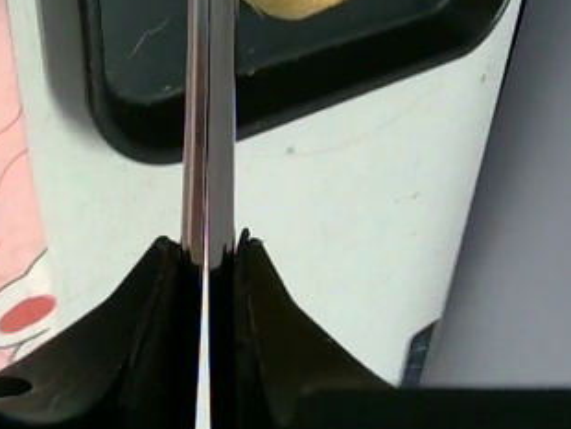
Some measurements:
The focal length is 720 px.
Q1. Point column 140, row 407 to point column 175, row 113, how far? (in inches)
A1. That's roughly 7.8in.

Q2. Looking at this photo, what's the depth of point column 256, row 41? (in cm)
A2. The depth is 29.4cm.

